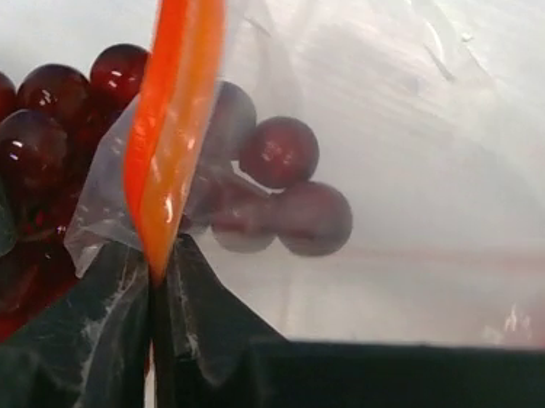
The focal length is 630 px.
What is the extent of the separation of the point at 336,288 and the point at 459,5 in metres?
0.128

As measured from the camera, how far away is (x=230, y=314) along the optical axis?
0.308ft

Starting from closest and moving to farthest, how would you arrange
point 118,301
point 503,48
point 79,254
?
point 118,301 < point 79,254 < point 503,48

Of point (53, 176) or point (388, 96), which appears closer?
point (53, 176)

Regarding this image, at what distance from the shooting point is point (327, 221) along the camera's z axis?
0.565ft

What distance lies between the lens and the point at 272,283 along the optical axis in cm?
28.6

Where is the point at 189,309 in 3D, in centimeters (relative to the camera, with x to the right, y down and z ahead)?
(-1.3, 1.6, 9.5)

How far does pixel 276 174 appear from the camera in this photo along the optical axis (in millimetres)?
170

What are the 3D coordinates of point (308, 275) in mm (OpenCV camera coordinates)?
(14, 31, 283)

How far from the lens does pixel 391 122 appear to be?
10.79 inches

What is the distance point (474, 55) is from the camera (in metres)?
0.267

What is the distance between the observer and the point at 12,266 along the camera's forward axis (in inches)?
5.66

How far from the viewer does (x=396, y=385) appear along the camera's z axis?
0.035 meters

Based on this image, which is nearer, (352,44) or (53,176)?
(53,176)

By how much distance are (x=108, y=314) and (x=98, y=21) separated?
0.236 m

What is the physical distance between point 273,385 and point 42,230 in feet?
0.401

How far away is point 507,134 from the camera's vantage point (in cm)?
26.7

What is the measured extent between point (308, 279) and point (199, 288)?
0.595 feet

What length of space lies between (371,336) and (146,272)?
0.596 ft

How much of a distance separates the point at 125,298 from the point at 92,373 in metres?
0.032

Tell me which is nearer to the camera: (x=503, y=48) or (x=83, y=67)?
(x=503, y=48)

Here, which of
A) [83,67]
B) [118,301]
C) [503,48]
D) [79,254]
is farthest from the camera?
[83,67]

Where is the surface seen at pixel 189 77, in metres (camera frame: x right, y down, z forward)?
(-0.017, -0.026, 0.127)
